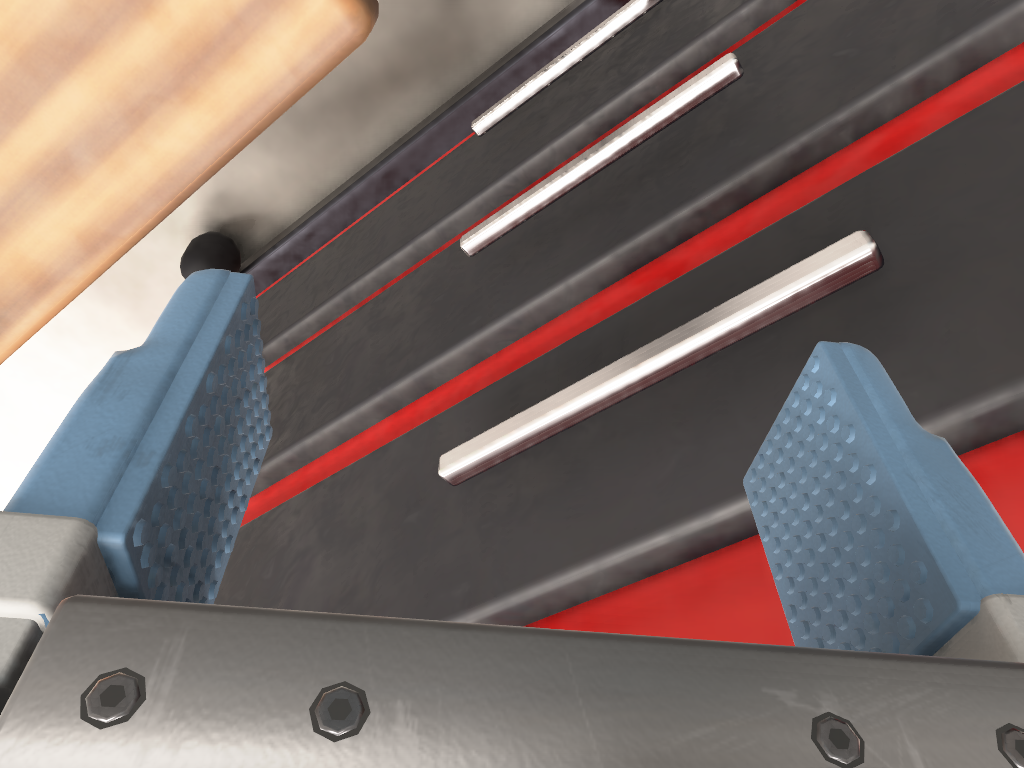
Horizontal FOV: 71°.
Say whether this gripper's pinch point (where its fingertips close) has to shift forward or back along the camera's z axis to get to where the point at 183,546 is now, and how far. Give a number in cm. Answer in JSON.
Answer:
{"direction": "back", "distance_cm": 3.8}

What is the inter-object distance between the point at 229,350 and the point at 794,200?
543mm

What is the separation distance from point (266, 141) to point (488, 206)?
0.575 meters

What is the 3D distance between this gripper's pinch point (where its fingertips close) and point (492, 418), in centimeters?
44.5

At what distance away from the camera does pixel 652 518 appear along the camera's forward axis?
1.349ft

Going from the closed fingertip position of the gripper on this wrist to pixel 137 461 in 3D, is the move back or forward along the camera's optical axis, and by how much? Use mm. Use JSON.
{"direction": "back", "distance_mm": 48}

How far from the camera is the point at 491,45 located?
3.830 feet

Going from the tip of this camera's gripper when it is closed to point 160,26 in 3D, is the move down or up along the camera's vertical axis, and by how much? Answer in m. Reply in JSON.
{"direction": "up", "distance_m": 0.173}

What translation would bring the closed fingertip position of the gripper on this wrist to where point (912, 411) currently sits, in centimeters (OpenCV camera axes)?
(19.4, 1.3, 22.1)

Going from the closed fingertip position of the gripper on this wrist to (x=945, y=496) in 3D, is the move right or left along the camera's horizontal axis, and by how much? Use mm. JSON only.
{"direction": "right", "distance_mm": 56}

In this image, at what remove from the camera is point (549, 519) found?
46.3 cm

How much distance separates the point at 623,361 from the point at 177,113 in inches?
11.03

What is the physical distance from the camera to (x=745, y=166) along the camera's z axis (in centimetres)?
57.6

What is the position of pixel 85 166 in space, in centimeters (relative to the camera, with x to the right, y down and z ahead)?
(-23.3, -11.9, 38.9)

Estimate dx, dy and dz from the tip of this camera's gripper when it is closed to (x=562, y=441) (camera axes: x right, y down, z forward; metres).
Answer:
(0.032, 0.040, 0.372)

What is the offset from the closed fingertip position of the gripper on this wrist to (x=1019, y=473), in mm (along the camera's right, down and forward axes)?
(234, 41, 202)

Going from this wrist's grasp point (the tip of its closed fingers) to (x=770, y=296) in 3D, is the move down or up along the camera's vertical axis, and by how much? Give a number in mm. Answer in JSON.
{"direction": "up", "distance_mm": 49}

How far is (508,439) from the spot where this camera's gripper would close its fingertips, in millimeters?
333

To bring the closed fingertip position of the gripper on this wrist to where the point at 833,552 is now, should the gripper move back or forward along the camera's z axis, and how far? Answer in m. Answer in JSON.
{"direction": "back", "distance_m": 0.020}

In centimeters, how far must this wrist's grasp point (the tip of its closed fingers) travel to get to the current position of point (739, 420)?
31.4
